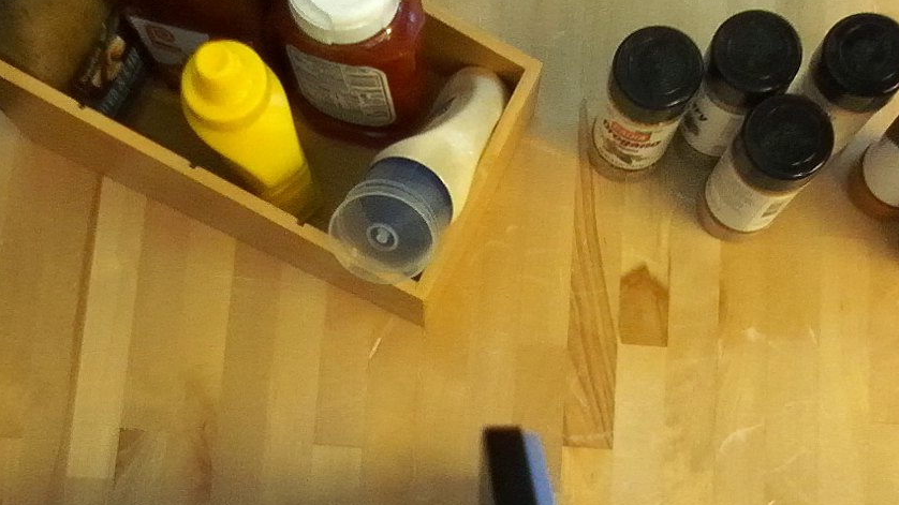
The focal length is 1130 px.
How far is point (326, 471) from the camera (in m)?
0.639
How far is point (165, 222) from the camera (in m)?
0.668
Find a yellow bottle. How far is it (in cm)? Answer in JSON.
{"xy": [238, 112], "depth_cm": 52.3}
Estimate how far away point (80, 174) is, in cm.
67.5
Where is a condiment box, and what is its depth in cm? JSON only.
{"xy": [167, 173], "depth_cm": 59.2}
